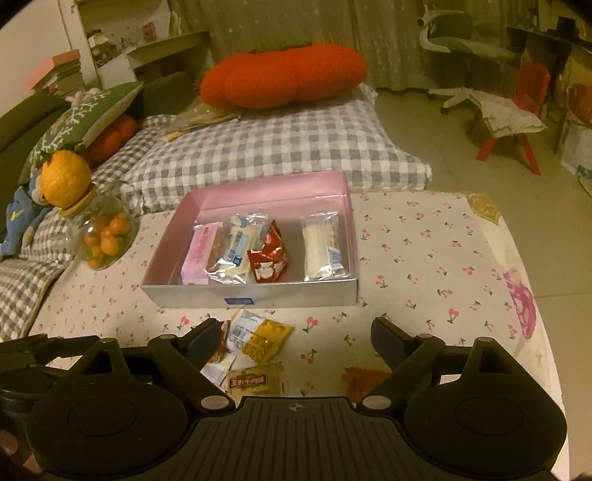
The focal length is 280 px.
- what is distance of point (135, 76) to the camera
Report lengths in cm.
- 102.6 cm
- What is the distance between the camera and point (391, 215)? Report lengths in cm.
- 36.7 cm
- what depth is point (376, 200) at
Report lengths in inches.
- 15.6 in
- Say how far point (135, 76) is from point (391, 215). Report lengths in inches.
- 57.8 in
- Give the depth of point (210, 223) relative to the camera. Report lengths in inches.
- 16.8 in
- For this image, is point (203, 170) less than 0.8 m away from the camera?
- yes
